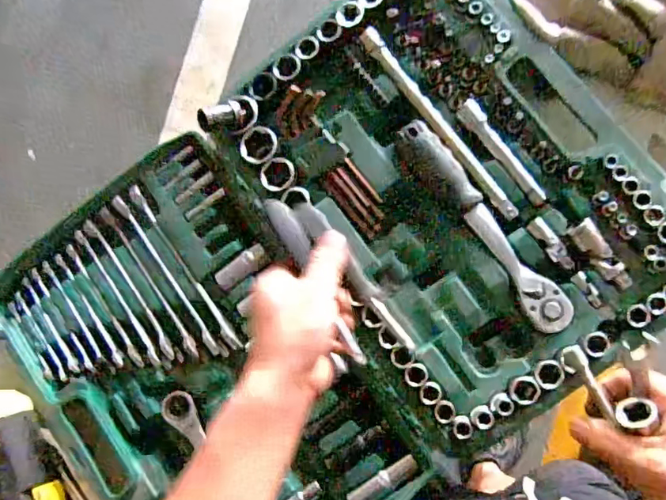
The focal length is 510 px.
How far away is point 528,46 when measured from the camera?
1.769ft

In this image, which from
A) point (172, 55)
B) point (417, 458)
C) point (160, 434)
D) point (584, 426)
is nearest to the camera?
point (584, 426)

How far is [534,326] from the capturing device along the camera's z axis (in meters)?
0.482

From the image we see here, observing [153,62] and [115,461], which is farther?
[153,62]

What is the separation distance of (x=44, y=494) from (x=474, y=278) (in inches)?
19.35

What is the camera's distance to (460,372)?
48.4cm

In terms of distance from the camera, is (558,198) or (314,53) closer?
(558,198)

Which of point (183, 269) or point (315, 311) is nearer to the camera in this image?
point (315, 311)

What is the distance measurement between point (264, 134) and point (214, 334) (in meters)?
0.217

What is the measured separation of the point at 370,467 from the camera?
1.578 ft

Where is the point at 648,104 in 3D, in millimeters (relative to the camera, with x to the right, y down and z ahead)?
(315, -141, 532)

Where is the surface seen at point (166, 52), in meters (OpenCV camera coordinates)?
(-0.565, -0.655, 1.845)

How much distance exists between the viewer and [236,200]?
21.86 inches

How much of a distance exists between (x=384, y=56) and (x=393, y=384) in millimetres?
337

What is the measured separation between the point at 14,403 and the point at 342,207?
0.405m

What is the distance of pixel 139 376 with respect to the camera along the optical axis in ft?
1.757

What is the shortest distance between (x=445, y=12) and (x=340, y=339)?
0.361 metres

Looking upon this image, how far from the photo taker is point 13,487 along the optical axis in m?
0.488

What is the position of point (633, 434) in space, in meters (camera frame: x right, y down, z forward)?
(0.199, 0.122, 0.319)

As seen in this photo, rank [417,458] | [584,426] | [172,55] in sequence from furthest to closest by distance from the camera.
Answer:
[172,55], [417,458], [584,426]

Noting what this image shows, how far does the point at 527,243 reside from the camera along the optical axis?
1.634 feet

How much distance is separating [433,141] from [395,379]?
24.0 cm

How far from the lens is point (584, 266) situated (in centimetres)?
48.7
